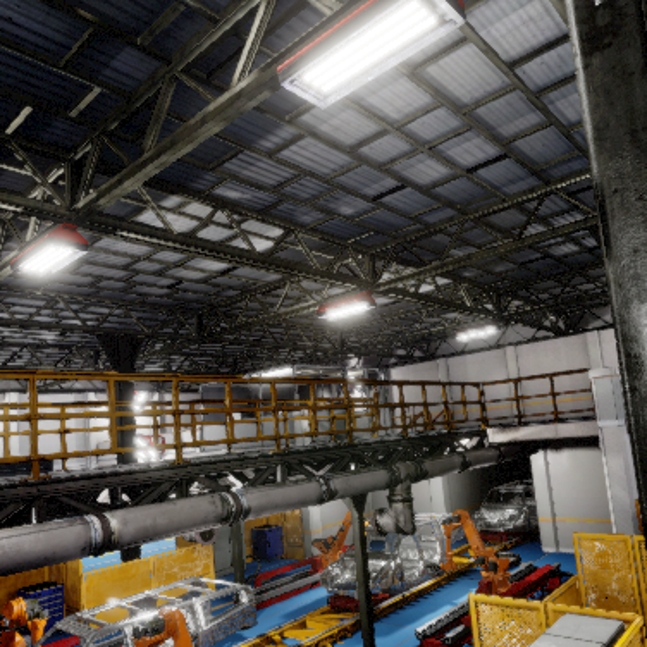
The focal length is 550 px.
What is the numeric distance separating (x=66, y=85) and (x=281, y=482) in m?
6.40

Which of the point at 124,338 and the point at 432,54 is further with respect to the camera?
the point at 124,338

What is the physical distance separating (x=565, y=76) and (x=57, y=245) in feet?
25.9

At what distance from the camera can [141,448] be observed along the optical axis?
7696mm

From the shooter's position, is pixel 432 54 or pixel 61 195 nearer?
pixel 432 54

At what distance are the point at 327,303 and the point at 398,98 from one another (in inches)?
295

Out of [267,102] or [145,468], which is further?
[267,102]

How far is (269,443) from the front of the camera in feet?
70.4

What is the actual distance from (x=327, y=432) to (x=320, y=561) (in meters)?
7.56

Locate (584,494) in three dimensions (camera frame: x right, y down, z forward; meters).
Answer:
(8.26, 5.45, 16.71)

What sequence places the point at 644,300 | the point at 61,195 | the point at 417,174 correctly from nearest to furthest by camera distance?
1. the point at 644,300
2. the point at 61,195
3. the point at 417,174

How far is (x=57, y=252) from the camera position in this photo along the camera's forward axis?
9.04 metres

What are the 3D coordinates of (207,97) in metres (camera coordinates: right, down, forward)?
(-1.31, -2.56, 6.62)

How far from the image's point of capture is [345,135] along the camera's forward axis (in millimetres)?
9187

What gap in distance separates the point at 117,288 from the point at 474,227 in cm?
1010

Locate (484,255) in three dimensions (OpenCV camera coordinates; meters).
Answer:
(3.60, -1.46, 12.29)

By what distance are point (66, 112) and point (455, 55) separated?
5346mm

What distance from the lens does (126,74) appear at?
741 cm

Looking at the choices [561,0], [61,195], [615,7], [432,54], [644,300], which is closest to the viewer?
[644,300]

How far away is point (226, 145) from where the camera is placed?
30.2 ft

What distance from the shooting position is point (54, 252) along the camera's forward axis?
913 centimetres

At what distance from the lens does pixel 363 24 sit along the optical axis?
4641 millimetres

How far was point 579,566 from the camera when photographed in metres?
9.46
